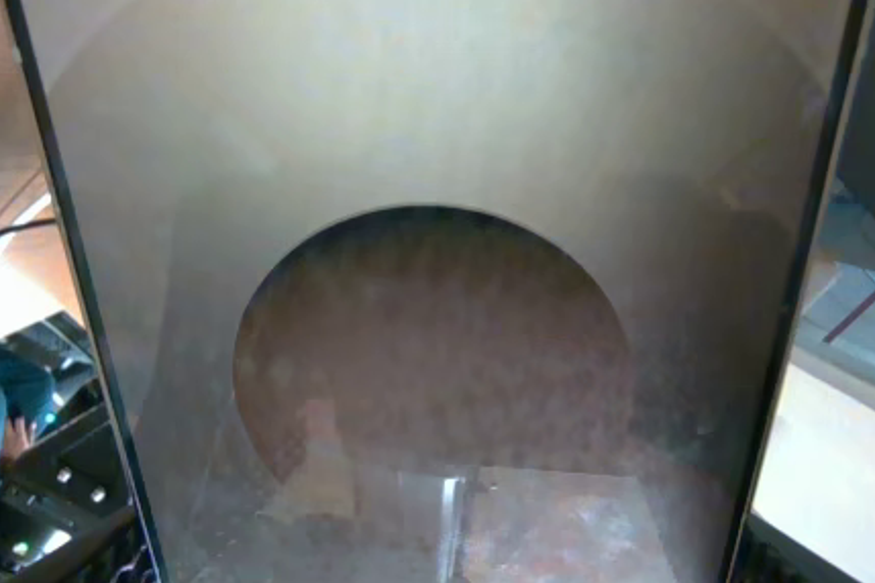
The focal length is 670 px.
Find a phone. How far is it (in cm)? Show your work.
Pixel: (437, 310)
Endpoints: (84, 308), (794, 308)
Apparent span = 794 - 84 = 710 px
Actual span: about 8.2 cm
Depth = focal length * actual span / apparent span = 670 * 8.2 / 710 = 7.7 cm
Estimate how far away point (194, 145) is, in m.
0.070
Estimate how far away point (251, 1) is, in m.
0.064
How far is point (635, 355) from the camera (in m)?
0.078
